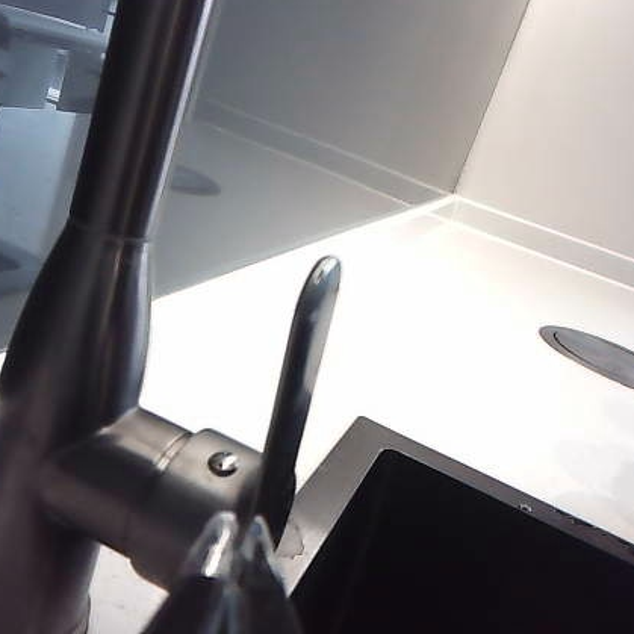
The approach depth from the fingertips to the lever at pixel [297, 391] is about 5.8 cm.
To line the gripper up with the lever at pixel [297, 391], it needs to move 0.7 cm right.
